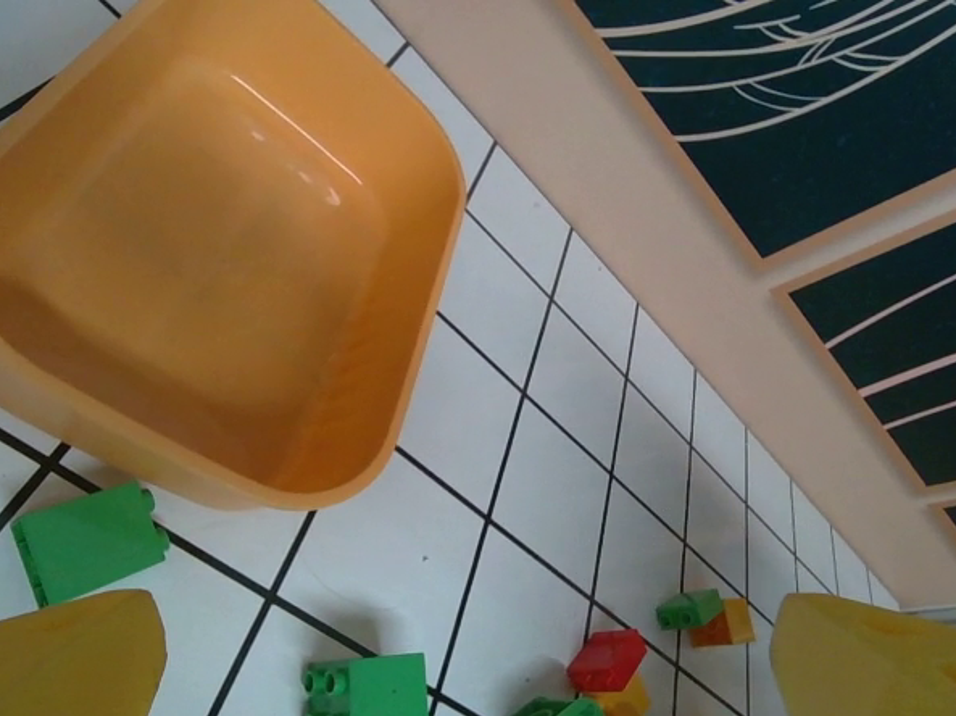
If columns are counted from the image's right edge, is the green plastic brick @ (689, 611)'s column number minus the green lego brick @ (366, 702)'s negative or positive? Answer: negative
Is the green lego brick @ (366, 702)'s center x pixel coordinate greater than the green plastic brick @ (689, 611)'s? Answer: no
